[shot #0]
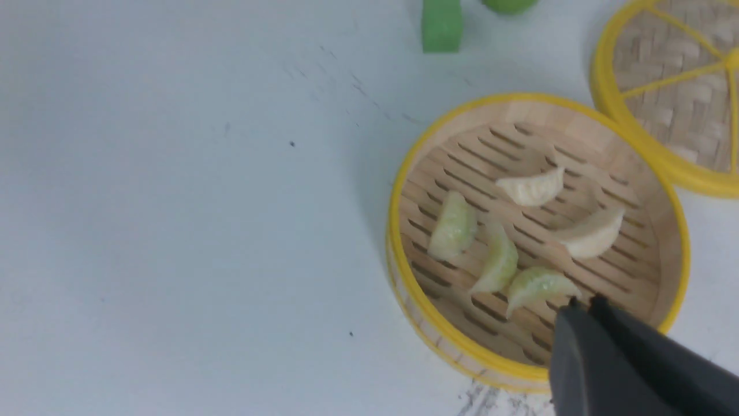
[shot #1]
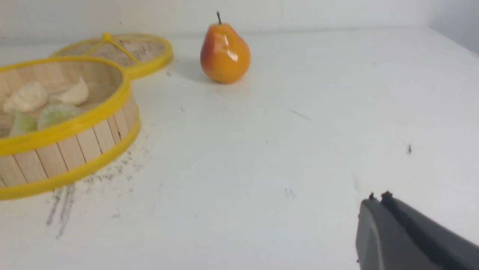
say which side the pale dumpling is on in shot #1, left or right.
left
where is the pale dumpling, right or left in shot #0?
right
